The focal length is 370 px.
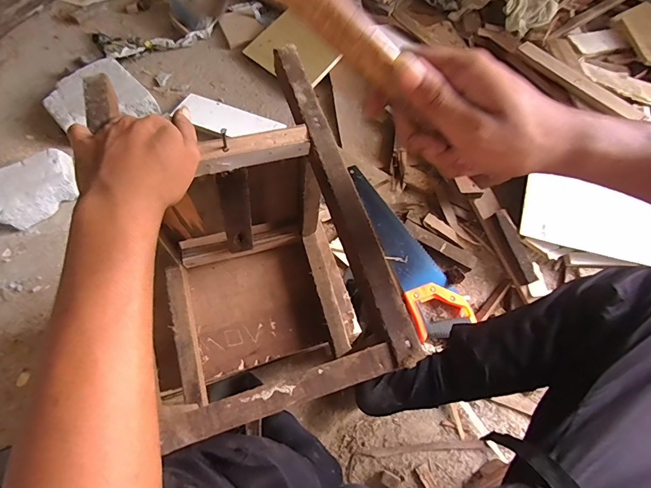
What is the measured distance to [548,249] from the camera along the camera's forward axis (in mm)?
828

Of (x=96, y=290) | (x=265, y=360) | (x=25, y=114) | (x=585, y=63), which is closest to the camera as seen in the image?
(x=96, y=290)

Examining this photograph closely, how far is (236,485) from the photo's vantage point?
0.946 feet

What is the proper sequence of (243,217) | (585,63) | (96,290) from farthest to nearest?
(585,63) > (243,217) > (96,290)

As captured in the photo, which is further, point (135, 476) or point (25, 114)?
point (25, 114)

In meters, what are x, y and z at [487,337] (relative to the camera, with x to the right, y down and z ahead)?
(0.254, 0.147, 0.606)

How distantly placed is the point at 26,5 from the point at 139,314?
1.281 meters

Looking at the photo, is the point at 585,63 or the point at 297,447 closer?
the point at 297,447

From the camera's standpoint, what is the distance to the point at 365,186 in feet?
2.701

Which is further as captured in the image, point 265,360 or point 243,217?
point 265,360

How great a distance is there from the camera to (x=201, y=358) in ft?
1.632

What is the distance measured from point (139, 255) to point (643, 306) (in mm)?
619

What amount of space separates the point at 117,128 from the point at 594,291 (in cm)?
62.4

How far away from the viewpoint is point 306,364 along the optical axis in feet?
2.336

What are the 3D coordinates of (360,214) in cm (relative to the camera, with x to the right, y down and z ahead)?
(2.9, -2.5, 31.7)

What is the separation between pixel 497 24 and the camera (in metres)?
1.070

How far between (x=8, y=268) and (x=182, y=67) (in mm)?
633

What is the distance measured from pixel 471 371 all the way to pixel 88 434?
0.538 meters

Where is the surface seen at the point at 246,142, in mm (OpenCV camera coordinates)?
(-72, -92, 335)

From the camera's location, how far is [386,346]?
27.7 centimetres

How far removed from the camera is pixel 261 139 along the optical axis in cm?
33.8

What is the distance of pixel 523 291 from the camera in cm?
80.6

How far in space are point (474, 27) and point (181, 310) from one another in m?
1.118
